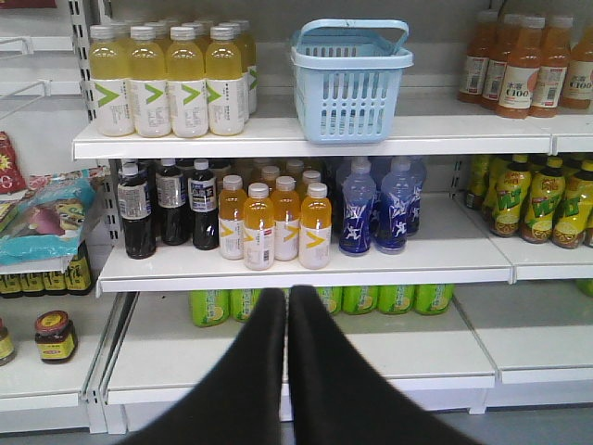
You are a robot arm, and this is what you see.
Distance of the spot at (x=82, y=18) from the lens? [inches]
40.7 in
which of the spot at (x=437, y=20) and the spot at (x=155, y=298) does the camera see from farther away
the spot at (x=155, y=298)
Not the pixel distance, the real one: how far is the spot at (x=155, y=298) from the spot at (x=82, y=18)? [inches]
28.7 in
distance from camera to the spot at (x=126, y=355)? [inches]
43.3 in
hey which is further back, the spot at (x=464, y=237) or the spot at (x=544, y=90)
the spot at (x=464, y=237)
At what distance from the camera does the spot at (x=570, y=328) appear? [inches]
47.0 in
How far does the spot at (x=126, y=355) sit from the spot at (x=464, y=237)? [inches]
33.9 in
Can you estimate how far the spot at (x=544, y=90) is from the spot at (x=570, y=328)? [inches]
25.2 in
